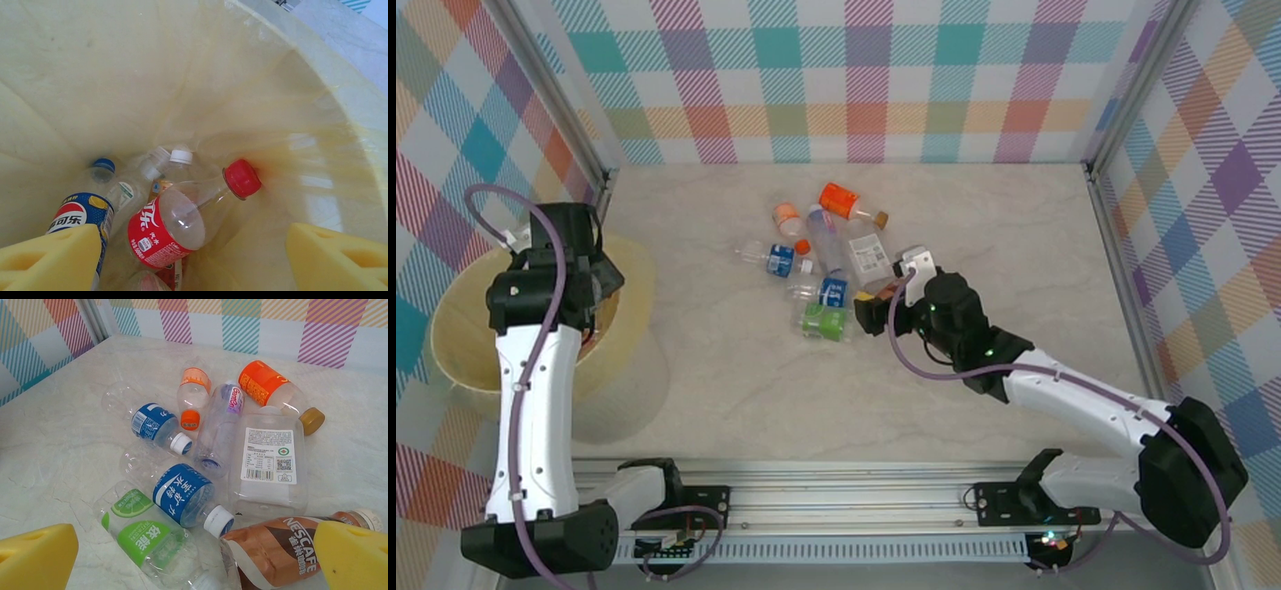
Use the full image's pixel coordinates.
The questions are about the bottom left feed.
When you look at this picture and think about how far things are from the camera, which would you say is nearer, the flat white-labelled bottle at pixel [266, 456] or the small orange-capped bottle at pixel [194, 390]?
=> The flat white-labelled bottle.
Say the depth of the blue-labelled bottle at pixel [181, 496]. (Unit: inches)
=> 10.0 in.
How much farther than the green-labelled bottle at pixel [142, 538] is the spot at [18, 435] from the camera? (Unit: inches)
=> 9.1 in.
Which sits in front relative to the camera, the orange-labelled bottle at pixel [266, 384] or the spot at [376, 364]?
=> The orange-labelled bottle at pixel [266, 384].
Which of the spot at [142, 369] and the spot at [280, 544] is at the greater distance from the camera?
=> The spot at [142, 369].
